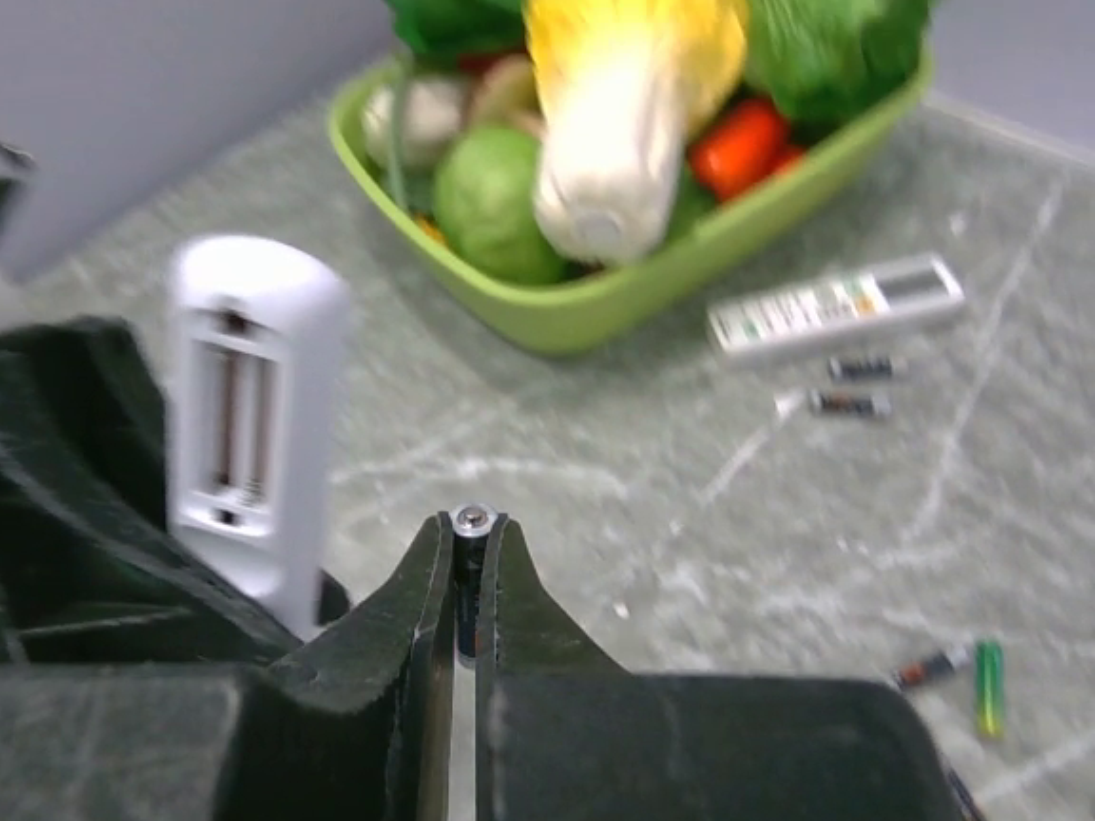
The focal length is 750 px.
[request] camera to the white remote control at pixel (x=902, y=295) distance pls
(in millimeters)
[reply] 449 mm from the camera.
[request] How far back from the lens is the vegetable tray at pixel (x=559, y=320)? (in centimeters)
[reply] Its depth is about 42.0 cm.
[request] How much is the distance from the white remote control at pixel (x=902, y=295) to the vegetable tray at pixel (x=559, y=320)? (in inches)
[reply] Approximately 8.4 in.
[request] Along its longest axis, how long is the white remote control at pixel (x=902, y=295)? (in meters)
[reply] That's around 0.153 m.
